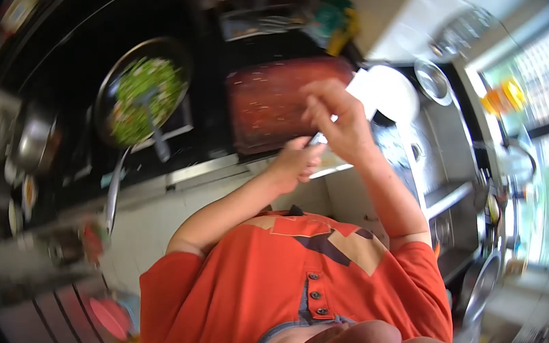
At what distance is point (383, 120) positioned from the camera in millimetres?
591

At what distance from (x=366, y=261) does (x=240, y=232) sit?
0.624 ft

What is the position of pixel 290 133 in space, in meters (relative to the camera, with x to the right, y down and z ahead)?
(0.042, -0.100, 0.551)

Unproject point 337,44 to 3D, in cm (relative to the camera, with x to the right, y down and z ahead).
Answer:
(19.5, -39.7, 54.9)

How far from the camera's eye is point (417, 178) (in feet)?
2.613

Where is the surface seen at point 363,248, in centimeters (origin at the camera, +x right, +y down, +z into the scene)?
(13.1, 11.6, 28.0)

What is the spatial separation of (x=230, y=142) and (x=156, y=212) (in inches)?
36.16

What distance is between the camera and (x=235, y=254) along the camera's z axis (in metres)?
0.268

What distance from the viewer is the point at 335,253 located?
11.03 inches

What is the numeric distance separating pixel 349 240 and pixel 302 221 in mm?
87

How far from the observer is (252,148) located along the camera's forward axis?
555 mm

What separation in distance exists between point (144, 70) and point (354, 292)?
721 mm

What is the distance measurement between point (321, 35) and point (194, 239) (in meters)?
0.677

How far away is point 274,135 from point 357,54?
0.376 meters

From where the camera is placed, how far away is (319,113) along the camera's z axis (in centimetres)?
25.1

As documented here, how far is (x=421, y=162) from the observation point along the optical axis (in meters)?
0.796

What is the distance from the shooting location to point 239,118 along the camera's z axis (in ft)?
1.860

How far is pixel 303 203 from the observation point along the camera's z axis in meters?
1.256
